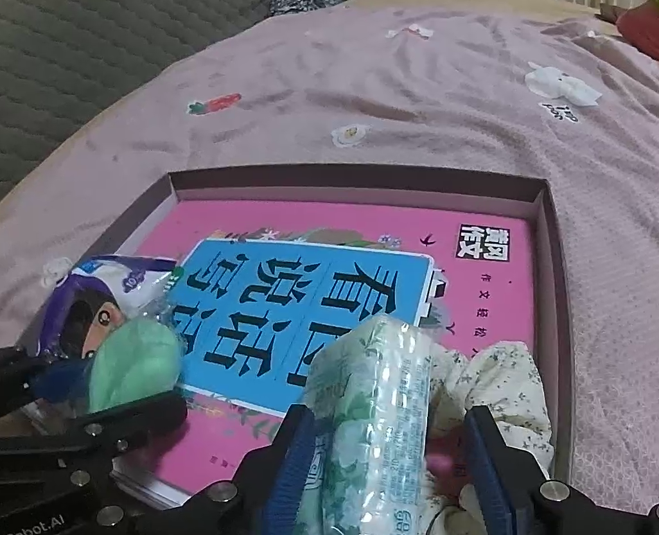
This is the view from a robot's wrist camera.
### Which is nearer to the camera, would you say: the spot at x=202, y=435 or the spot at x=581, y=68?
The spot at x=202, y=435 sits closer.

### The spot at x=621, y=404 is how far from the camera?
Approximately 13.3 centimeters.

### Depth to the spot at x=327, y=212, please.
I'd say 27.6 centimeters.

